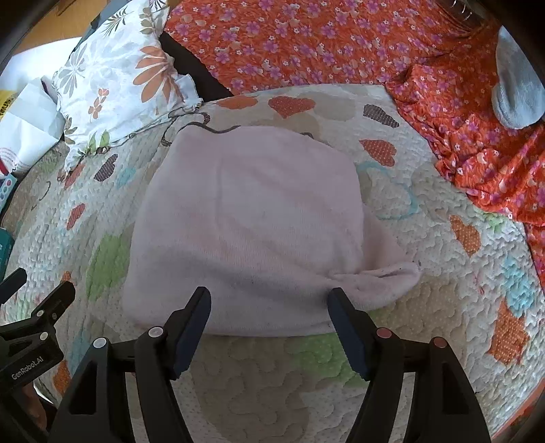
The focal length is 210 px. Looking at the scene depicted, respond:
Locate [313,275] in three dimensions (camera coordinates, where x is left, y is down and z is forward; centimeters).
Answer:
(-2.7, 2.4, 12.2)

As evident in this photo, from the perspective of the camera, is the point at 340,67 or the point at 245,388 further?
the point at 340,67

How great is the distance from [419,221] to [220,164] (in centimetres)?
22.8

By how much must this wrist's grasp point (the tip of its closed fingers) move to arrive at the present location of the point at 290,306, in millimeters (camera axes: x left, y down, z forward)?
(-12, 9, -1)

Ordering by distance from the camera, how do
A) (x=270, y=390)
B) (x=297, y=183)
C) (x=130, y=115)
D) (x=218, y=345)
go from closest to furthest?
(x=270, y=390), (x=218, y=345), (x=297, y=183), (x=130, y=115)

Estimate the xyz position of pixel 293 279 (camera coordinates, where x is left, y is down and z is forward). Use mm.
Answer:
(-14, 27, 121)

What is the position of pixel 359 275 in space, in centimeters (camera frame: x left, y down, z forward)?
(-5.8, 2.6, 12.5)

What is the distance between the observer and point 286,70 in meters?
0.375

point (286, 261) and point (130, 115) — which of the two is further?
point (130, 115)

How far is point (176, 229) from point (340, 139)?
0.250 meters

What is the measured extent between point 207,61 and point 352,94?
1.094ft

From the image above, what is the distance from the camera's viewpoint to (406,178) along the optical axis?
0.743ft

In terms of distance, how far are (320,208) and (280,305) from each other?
0.263 feet

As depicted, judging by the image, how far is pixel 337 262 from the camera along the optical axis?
139 mm

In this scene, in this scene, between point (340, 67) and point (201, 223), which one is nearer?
point (201, 223)

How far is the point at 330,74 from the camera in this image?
14.86 inches

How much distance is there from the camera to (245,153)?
8.91 inches

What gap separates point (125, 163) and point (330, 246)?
38.5 cm

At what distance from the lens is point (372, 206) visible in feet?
0.694

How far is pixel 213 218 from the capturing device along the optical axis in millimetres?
155

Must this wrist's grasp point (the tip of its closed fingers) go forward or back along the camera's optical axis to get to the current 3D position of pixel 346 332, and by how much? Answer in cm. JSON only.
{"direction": "back", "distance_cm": 4.9}

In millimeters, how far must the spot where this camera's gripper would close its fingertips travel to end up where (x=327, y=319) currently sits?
44

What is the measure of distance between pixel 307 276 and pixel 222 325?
68 millimetres

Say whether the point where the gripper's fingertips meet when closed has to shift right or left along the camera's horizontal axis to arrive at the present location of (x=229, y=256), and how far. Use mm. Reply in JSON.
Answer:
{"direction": "left", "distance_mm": 26}

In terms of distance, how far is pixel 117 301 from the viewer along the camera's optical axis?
0.171 m

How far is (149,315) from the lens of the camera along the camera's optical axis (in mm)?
126

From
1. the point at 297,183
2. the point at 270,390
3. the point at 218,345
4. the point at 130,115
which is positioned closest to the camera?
the point at 270,390
